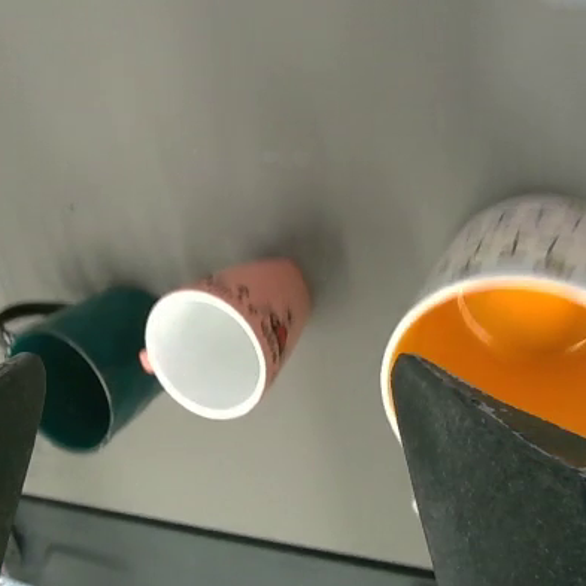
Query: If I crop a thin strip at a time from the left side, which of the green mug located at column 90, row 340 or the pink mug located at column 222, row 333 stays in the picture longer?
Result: the pink mug
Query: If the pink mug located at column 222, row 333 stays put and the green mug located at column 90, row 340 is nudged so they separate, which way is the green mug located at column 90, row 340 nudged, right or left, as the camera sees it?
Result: left
